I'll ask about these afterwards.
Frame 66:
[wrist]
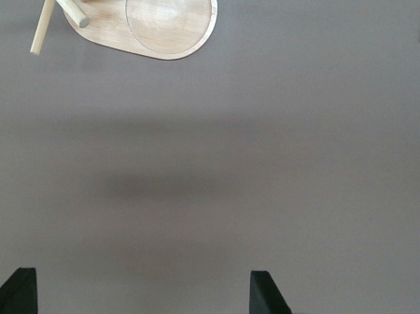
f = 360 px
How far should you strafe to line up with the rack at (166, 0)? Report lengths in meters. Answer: Right: 0.008m.
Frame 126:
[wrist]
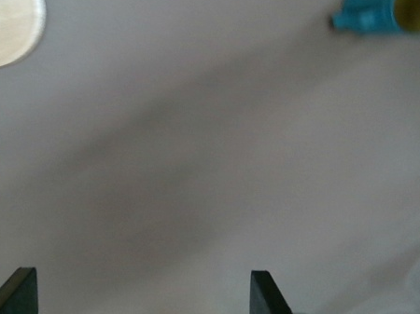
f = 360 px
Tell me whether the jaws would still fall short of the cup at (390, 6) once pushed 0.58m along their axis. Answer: No.
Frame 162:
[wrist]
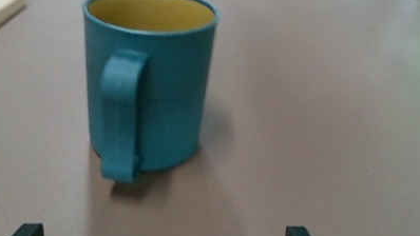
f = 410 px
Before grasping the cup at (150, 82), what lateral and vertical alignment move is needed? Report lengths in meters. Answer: Left: 0.012m, up: 0.055m.
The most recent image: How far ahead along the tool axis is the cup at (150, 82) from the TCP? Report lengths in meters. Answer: Approx. 0.058m.
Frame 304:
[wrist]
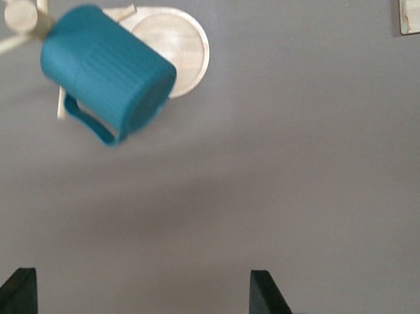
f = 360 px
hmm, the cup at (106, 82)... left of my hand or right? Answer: Left.
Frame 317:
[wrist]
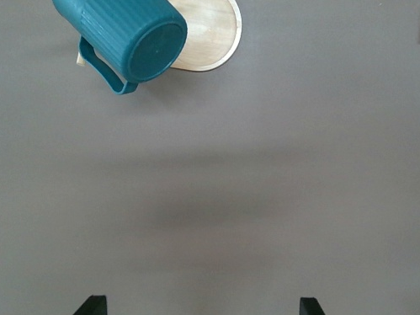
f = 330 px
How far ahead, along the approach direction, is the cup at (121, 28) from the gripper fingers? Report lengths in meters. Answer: Approx. 0.109m.
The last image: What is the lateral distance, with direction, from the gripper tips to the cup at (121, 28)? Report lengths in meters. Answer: Left: 0.073m.
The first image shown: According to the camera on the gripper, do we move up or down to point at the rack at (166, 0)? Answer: Up.
